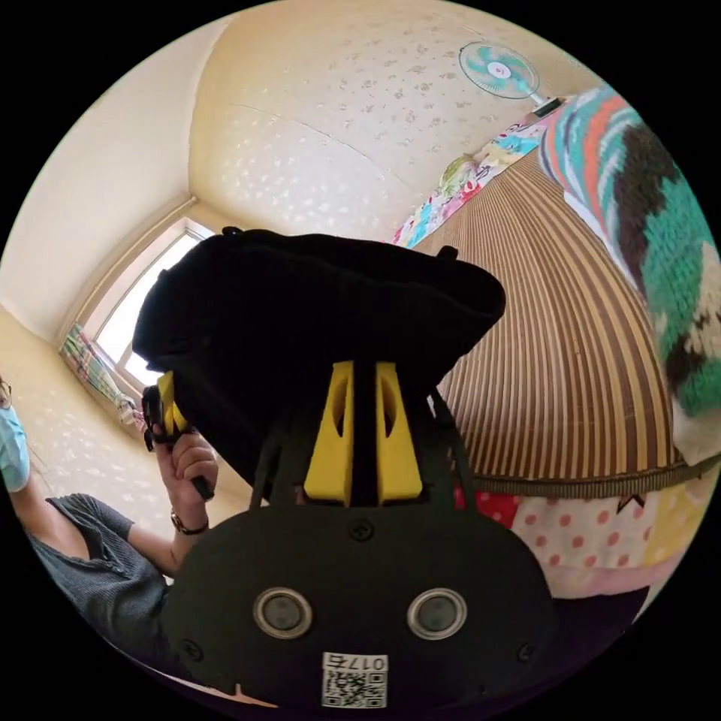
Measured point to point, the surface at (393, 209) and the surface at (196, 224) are 2.3m apart.
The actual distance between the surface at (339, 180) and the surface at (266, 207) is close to 0.9m.
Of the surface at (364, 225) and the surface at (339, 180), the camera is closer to the surface at (339, 180).
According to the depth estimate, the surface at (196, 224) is 1.7m from the camera.
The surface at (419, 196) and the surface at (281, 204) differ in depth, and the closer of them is the surface at (419, 196).
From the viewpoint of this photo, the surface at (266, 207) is 1.6m away.
